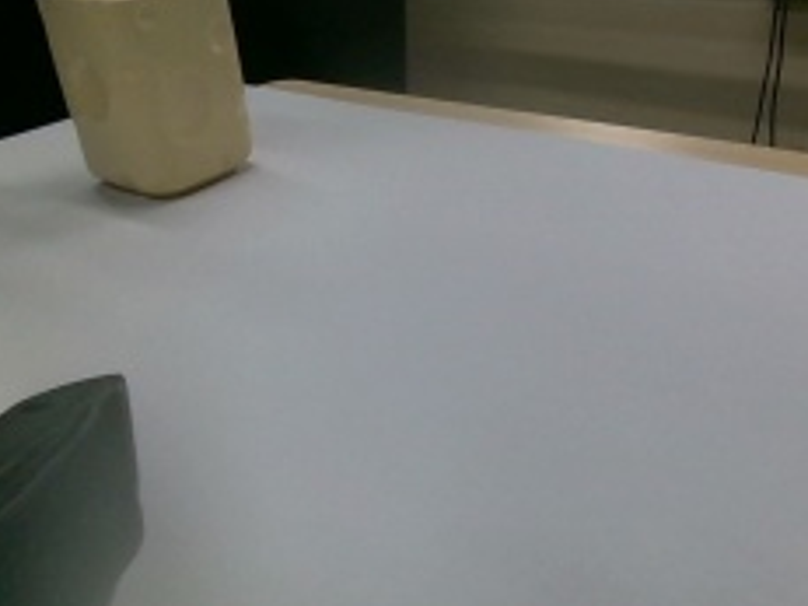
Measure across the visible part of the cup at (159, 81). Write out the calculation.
Actual size ≈ 10.1 cm
Edge pixels: (63, 100), (238, 67)
Size in pixels = sqrt((238 - 63)^2 + (100 - 67)^2) = 178 px
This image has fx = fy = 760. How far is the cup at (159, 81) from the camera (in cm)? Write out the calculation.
Depth = focal length * actual size / size in pixels = 760 * 10.1 / 178 = 43.1 cm
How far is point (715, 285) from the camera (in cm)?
31.3
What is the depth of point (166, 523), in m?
0.219
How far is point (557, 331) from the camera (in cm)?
29.2
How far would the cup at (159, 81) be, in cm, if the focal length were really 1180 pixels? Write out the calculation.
Depth = focal length * actual size / size in pixels = 1180 * 10.1 / 178 = 67.0 cm
